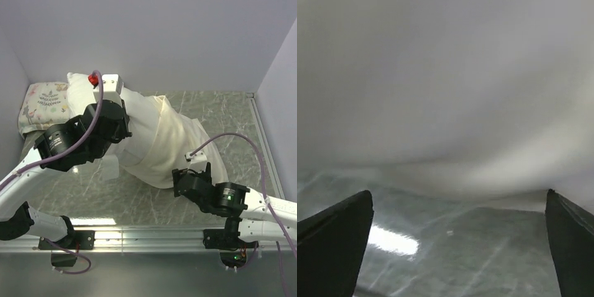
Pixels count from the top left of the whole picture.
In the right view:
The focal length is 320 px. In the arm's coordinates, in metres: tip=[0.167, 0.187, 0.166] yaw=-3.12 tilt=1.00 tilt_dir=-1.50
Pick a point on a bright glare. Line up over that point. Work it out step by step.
Bright glare: at (392, 241)
Spot straight below the gripper: (479, 201)
Offset right in the image ≈ -0.083 m
Offset up in the image ≈ -0.038 m
Image right, in the arm's axes = (cos(yaw), sin(yaw)) = (cos(-3.12), sin(-3.12)) = (-1.000, -0.022)
Image up, in the arm's axes = (-sin(yaw), cos(yaw)) = (0.022, -1.000)
Move = offset right × image right + offset up × image up = -0.083 × (-1.000, -0.022) + (-0.038) × (0.022, -1.000) = (0.082, 0.040) m
New position = tip + move = (0.167, 0.187) + (0.082, 0.040) = (0.249, 0.227) m
Length of the move = √(0.082² + 0.040²) = 0.091 m
Lined up already (within 0.02 m)? 0.091 ≥ 0.02, so no
